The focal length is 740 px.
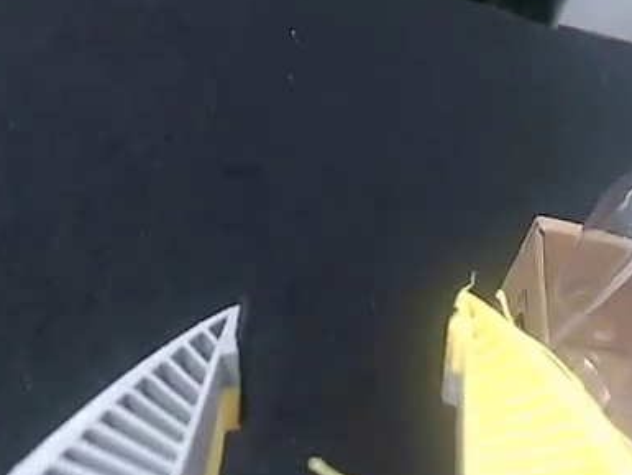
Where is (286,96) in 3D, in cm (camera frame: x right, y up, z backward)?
(-1.7, 8.2, -42.8)

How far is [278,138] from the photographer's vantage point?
0.402 m

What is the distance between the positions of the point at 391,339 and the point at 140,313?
0.351 feet

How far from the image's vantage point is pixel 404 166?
15.90 inches

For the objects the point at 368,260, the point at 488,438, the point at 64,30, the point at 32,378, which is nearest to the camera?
the point at 488,438

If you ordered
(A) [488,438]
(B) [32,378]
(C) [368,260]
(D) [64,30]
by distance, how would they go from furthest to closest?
1. (D) [64,30]
2. (C) [368,260]
3. (B) [32,378]
4. (A) [488,438]

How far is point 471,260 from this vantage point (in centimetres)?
36.3

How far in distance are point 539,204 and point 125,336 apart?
0.740 feet

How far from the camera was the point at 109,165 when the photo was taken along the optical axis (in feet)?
1.208

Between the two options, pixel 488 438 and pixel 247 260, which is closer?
pixel 488 438

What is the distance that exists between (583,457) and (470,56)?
1.395 ft

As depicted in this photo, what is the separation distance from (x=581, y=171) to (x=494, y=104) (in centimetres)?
6.9

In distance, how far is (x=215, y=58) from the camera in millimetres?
441

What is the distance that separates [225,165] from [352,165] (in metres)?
0.067

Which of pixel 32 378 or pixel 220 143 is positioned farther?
pixel 220 143

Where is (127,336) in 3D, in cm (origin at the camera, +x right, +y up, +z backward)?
(-7.5, -3.9, -30.2)

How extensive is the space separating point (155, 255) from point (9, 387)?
0.272 ft

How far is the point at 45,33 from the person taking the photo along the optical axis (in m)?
0.431

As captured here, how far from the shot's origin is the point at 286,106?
0.422 meters

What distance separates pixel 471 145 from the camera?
42.5 centimetres

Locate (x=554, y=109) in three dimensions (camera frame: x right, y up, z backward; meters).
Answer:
(0.148, 0.080, -0.460)

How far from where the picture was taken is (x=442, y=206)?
0.386 meters

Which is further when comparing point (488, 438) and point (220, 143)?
point (220, 143)
